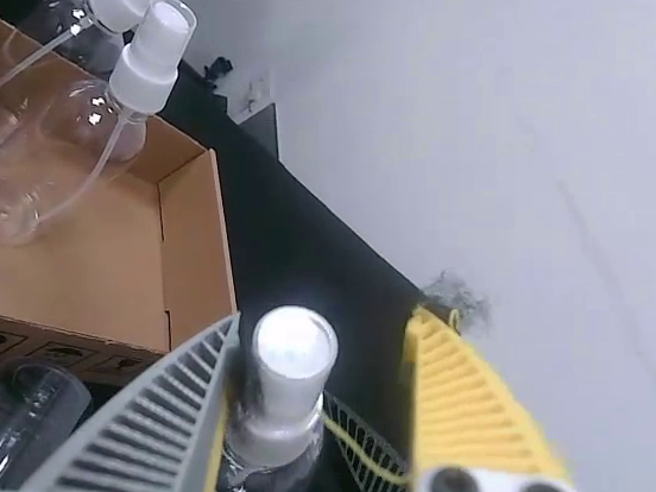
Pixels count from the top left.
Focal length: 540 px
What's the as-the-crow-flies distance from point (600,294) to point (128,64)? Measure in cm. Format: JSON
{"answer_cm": 86.0}
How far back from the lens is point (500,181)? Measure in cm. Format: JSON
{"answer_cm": 105.3}
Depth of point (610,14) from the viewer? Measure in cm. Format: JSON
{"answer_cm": 102.7}
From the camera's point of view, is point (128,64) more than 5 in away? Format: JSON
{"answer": true}
